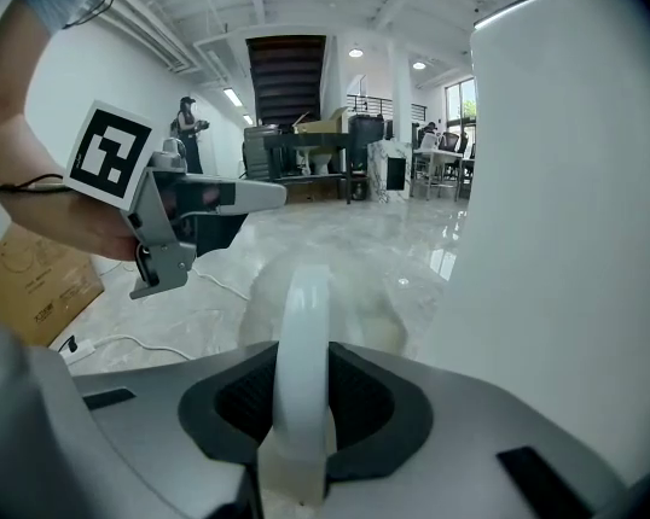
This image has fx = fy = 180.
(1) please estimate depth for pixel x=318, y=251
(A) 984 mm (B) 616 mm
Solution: (A)
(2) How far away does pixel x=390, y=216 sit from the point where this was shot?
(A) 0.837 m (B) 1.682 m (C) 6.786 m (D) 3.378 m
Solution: (B)
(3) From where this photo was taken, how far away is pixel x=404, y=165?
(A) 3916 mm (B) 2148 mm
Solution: (B)
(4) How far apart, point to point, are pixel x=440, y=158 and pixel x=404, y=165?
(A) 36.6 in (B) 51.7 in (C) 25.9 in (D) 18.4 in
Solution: (A)
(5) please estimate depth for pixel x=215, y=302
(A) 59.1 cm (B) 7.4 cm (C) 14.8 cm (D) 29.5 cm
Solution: (A)
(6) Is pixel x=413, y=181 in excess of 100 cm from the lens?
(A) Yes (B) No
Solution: (A)
